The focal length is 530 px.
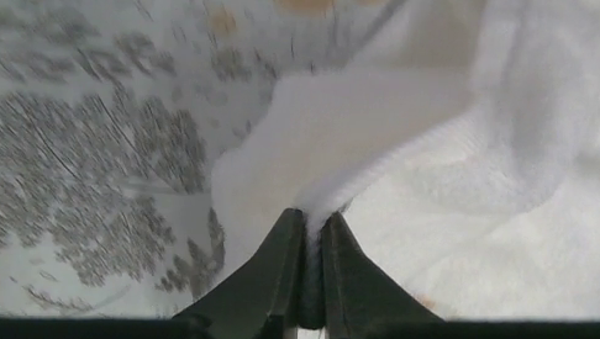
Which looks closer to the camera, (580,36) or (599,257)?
(580,36)

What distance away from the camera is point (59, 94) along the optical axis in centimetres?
26.7

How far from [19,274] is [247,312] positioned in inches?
9.52

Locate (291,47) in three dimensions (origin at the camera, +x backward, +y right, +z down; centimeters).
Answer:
(-29.5, -0.4, -6.8)

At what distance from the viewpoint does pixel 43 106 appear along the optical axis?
26.6cm

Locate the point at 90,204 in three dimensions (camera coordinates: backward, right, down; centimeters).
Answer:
(-28.2, -10.9, 1.8)

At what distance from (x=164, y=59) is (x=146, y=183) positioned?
0.066 meters

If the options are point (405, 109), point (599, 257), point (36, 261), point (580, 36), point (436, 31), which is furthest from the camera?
point (599, 257)

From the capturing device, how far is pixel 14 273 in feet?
0.911

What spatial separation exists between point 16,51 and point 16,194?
7.1 centimetres

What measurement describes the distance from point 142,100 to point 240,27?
0.211ft

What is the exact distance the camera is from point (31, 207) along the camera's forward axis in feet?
0.898

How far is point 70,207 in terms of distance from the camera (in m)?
0.279

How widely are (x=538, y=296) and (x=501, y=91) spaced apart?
0.551 feet

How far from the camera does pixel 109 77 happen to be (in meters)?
0.272

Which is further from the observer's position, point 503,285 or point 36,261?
point 503,285

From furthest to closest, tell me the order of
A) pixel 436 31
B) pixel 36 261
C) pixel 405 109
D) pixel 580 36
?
pixel 436 31 → pixel 36 261 → pixel 580 36 → pixel 405 109

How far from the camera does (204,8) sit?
0.911 feet

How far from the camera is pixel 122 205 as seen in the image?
286 mm

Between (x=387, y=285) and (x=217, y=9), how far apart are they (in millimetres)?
223

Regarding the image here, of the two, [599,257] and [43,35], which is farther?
[599,257]

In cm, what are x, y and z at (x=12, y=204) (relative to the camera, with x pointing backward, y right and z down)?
(-27.1, -14.3, 1.7)

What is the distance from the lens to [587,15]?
0.843 feet
